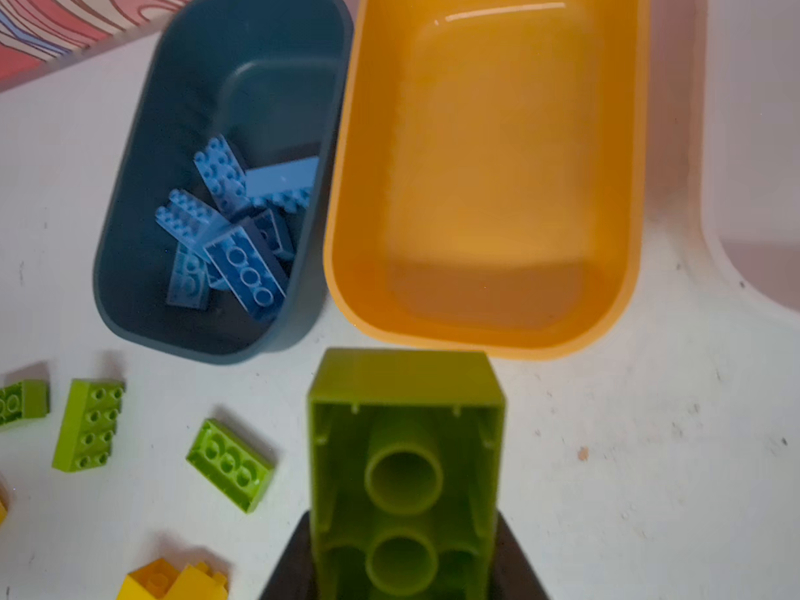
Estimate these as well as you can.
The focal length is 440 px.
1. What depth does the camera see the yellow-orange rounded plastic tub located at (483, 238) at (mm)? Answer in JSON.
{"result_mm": 291}
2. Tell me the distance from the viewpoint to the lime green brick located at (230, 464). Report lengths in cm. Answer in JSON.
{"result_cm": 31.5}
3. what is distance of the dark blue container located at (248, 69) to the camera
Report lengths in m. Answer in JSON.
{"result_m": 0.375}
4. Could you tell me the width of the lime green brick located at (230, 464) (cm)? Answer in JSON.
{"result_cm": 3.8}
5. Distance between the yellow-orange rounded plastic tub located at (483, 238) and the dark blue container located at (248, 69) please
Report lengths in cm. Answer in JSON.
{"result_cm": 24.7}
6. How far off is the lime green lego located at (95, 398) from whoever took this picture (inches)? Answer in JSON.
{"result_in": 13.4}
